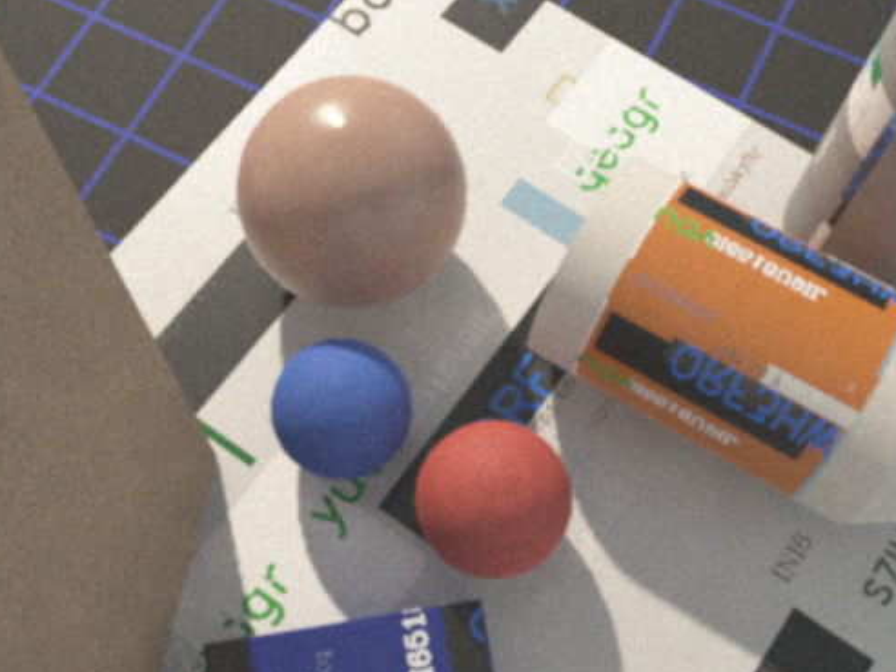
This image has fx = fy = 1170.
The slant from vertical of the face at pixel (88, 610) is 0°.
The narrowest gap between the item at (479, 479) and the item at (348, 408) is 0.009 metres.
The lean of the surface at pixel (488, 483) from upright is 82°.
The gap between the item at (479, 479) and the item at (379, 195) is 0.042 metres.
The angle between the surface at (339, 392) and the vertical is 83°.
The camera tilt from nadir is 24°.
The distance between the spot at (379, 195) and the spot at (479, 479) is 0.079 metres.
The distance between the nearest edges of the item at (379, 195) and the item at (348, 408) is 0.010 metres.
